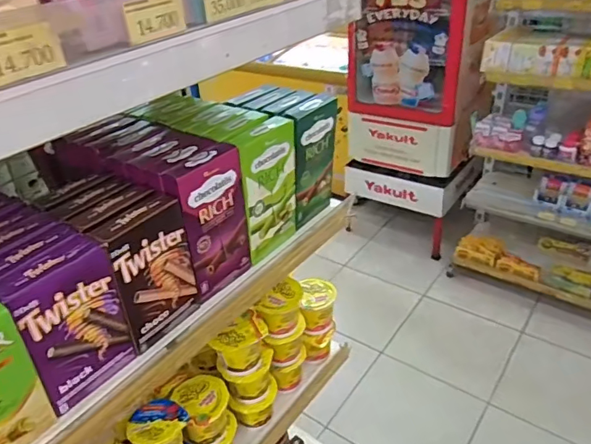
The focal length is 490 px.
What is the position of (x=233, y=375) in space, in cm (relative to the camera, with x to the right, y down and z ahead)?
(-8.6, 20.6, 66.3)

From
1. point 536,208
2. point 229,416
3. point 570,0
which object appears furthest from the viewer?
point 536,208

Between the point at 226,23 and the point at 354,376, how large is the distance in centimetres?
149.9

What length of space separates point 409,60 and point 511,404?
1269 millimetres

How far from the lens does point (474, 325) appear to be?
83.06 inches

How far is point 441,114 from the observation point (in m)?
1.964

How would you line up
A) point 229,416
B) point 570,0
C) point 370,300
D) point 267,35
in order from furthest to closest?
point 370,300 > point 570,0 > point 229,416 > point 267,35

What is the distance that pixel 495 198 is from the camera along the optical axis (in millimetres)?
1949

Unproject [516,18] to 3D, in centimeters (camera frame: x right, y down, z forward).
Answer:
(81.5, -75.7, 189.2)

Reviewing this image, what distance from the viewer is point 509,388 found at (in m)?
1.683

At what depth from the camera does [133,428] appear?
22.16 inches

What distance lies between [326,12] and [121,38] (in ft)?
0.815

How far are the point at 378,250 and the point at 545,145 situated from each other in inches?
35.22

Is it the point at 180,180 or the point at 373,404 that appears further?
the point at 373,404

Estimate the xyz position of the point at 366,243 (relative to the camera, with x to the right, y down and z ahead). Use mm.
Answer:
(339, 103, 2436)

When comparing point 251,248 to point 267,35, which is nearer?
point 267,35

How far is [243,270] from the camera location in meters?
0.583

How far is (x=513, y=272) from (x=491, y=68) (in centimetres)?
78.3

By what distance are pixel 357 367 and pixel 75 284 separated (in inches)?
57.62

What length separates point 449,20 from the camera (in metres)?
1.834

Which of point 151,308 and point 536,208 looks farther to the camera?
point 536,208

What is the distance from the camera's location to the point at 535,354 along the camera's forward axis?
1.736 metres

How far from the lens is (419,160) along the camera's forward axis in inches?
83.59
